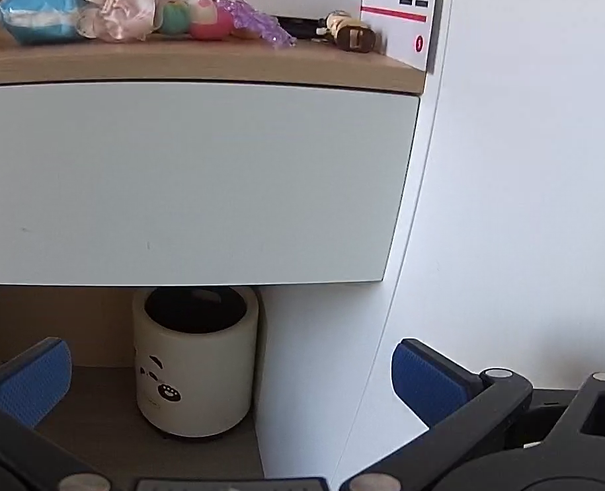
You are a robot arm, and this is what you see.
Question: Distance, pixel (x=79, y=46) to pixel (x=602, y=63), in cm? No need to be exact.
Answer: about 31cm

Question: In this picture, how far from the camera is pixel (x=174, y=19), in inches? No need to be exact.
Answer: about 13in

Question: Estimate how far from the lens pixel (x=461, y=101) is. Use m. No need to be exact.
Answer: about 0.30m

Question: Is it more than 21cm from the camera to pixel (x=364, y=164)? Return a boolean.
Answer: true

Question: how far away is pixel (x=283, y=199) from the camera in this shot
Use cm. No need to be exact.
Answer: about 35cm

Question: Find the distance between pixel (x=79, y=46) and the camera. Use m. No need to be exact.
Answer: about 0.29m

